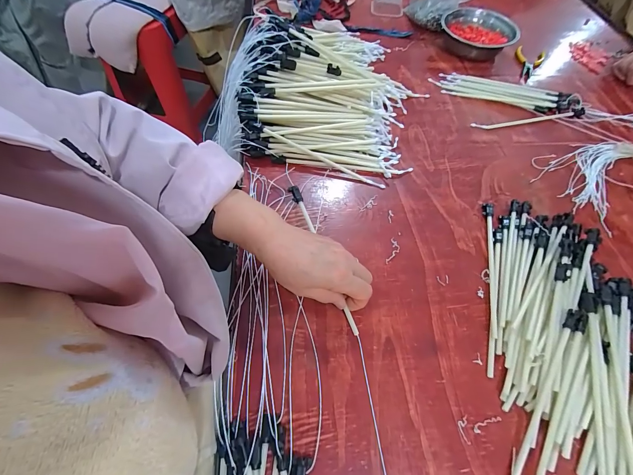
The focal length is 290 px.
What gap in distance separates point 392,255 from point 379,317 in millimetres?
87

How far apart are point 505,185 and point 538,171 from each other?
7.6 cm

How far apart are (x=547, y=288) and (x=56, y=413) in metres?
0.452

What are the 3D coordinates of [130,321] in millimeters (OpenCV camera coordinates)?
(-108, 49, 169)

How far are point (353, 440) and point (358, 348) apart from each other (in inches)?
3.44

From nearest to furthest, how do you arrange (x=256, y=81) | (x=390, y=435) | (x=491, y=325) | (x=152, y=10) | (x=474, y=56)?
(x=390, y=435) → (x=491, y=325) → (x=256, y=81) → (x=474, y=56) → (x=152, y=10)

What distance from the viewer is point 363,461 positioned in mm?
277

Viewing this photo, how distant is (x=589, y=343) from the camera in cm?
32.0

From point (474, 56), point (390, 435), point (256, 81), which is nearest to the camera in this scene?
point (390, 435)

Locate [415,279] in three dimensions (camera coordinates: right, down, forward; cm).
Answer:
(12.8, 5.4, 37.8)

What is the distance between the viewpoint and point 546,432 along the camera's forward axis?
0.941 ft

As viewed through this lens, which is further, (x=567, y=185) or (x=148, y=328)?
(x=567, y=185)

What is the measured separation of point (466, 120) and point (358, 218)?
1.036 ft

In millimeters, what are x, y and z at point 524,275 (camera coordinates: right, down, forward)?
(262, 48, 368)

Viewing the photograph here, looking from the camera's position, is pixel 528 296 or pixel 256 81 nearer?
pixel 528 296

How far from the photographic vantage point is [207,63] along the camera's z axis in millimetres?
1183

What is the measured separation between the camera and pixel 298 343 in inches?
13.08

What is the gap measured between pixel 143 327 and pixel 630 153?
29.17 inches

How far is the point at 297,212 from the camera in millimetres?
429

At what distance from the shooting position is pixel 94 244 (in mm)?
147

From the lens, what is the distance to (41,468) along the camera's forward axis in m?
0.125

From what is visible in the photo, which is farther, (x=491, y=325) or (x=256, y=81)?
(x=256, y=81)

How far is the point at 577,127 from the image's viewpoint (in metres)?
0.552
